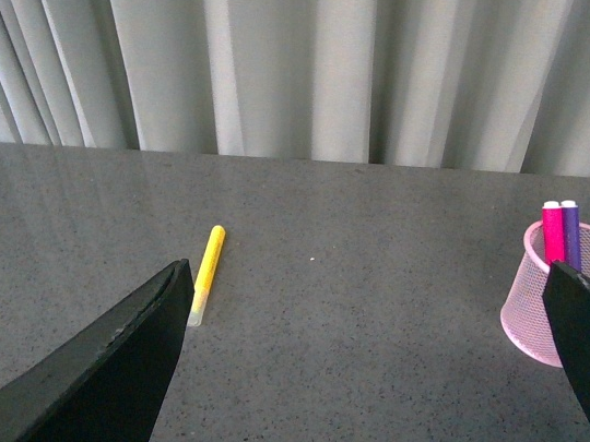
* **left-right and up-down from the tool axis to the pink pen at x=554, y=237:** 174 millimeters right and 137 millimeters down
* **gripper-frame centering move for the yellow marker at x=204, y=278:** 127 millimeters left and 225 millimeters down
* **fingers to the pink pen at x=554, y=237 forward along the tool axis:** 200 millimeters
